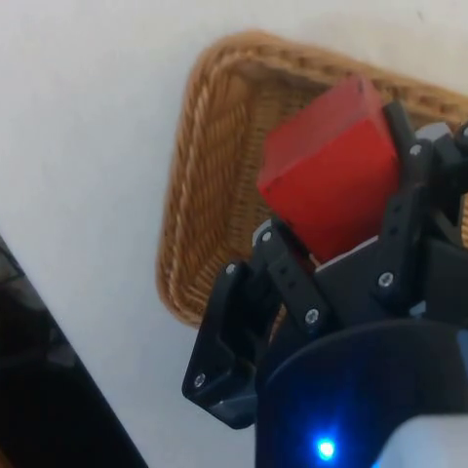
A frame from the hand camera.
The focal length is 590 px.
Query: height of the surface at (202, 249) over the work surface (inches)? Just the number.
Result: 1.7
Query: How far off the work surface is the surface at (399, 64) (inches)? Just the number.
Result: 0.0
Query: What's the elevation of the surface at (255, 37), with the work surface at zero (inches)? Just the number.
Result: 2.3
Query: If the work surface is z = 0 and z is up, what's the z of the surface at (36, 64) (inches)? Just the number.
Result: 0.0
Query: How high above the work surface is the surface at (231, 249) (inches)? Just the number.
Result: 0.7
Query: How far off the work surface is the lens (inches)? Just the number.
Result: 13.9
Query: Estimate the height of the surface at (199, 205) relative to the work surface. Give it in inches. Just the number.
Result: 2.1
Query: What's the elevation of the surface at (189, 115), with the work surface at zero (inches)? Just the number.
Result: 2.6
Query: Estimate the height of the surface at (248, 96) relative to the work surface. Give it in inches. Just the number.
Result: 0.8
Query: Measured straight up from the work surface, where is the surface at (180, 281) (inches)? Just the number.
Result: 2.5
